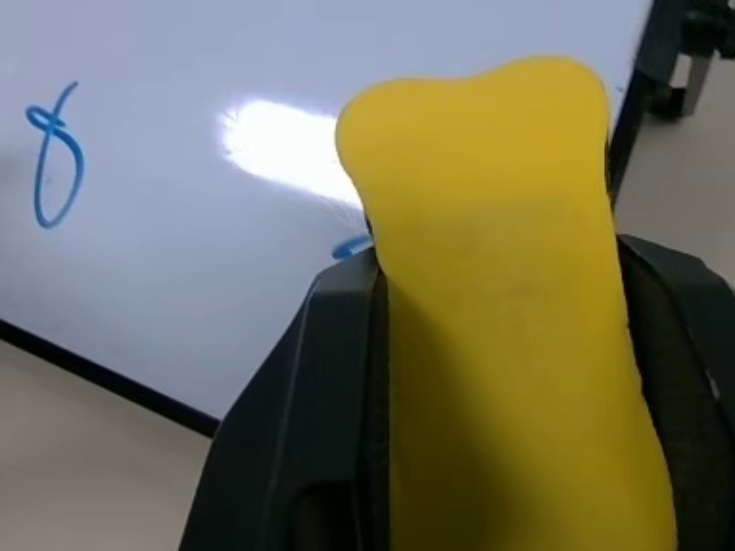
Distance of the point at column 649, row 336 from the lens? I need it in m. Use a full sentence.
In this image, the depth of the point at column 649, row 336 is roughly 0.083 metres.
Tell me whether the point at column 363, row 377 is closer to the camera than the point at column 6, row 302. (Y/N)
Y
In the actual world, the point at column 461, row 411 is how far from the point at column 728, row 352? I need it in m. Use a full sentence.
The segment joining the point at column 461, row 411 and the point at column 728, row 352 has a length of 0.029 metres.
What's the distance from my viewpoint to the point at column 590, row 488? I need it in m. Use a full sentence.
The scene depth at the point at column 590, row 488 is 0.080 metres.
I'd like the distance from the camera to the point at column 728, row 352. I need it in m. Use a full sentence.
The camera is separated from the point at column 728, row 352 by 0.068 metres.
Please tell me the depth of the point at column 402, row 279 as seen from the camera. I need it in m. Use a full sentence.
The point at column 402, row 279 appears at a camera distance of 0.090 metres.
